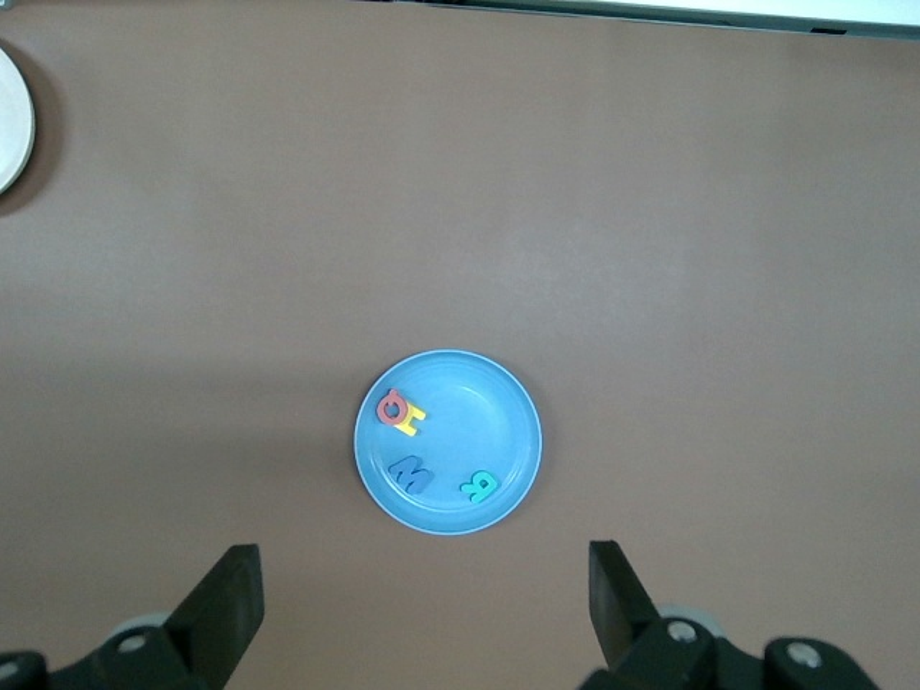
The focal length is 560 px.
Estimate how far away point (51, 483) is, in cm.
61.6
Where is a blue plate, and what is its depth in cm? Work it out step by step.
Position in the image: (496, 410)
Opposite edges: (381, 375), (513, 508)
Size in the image = sqrt((513 - 381)**2 + (508 - 375)**2) = 187 px
True size ~ 19.9 cm
Depth = focal length * true size / size in the image = 560 * 19.9 / 187 = 59.6 cm
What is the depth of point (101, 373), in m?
0.610
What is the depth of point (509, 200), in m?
0.600
